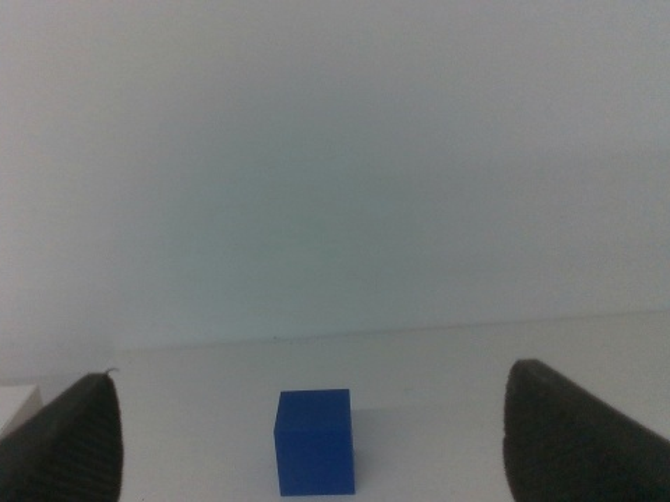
1. i need the depth for pixel column 289, row 398
Measure in inches.
17.7 inches
2. For the log: distance between pixel column 289, row 398 and pixel column 191, row 419, in inches?
5.0 inches
3. If you stretched a string from pixel column 465, row 205 straight to pixel column 351, row 318, how long would it be, in inches?
6.4 inches
4. Give the depth of pixel column 221, row 195 relative to the camera. Measure in inches.
23.9 inches
